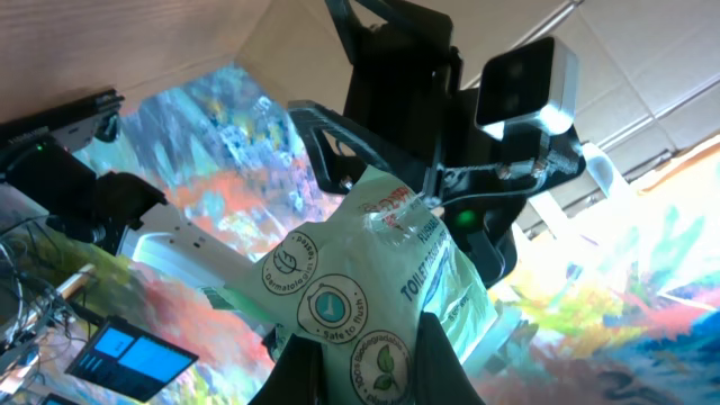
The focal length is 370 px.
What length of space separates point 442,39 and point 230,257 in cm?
34.0

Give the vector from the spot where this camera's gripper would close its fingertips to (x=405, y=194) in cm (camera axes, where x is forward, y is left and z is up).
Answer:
(1.6, -1.4, 3.7)

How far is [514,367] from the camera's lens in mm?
1257

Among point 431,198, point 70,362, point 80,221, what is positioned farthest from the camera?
point 70,362

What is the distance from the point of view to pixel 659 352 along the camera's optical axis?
3.648ft

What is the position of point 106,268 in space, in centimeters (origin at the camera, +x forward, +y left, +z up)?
(143.9, 101.3, -25.6)

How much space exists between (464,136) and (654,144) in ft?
2.57

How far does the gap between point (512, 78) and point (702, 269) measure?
3.756 feet

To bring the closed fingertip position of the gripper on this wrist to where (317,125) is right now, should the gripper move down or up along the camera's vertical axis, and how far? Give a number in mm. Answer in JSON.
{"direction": "up", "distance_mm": 69}

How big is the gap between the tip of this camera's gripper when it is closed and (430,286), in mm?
23

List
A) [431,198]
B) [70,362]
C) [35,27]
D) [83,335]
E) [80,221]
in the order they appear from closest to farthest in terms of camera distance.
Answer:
1. [431,198]
2. [35,27]
3. [80,221]
4. [83,335]
5. [70,362]

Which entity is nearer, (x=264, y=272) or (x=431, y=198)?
(x=264, y=272)

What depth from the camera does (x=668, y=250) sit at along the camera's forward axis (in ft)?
3.08

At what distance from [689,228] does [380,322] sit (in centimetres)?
115.1

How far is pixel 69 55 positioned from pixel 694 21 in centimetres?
94.5

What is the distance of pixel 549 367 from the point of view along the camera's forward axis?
1.23 m

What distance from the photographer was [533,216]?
96.4 cm

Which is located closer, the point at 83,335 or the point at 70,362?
the point at 83,335

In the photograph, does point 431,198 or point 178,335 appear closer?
point 431,198

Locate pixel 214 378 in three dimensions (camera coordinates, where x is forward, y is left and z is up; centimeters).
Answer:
(162.1, 65.6, -78.1)

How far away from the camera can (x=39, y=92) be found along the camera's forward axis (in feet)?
1.27

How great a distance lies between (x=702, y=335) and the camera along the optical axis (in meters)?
1.05

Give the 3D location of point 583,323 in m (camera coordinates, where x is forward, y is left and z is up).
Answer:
(1.123, -0.689, -0.371)

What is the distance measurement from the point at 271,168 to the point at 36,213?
0.71 metres

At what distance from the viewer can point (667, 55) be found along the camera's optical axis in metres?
0.67

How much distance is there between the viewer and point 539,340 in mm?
1188

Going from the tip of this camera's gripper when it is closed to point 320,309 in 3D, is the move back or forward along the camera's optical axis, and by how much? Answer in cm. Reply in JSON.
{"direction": "back", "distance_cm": 1.8}
